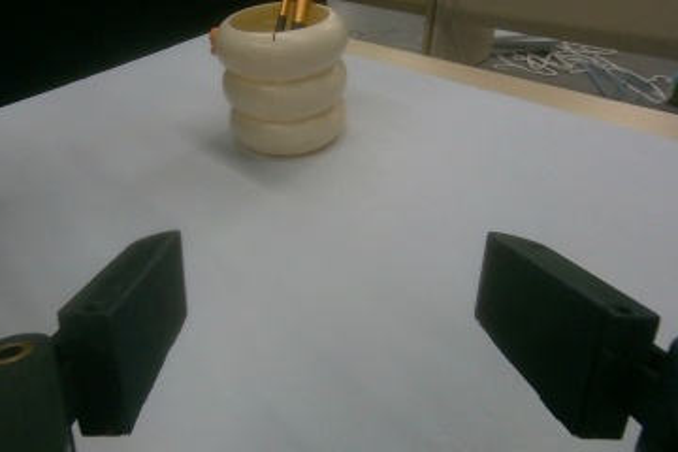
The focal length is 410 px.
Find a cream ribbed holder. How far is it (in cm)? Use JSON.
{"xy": [283, 80], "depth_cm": 29.4}
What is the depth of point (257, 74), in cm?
29.5
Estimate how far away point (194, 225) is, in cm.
28.8
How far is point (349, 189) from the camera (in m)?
0.306
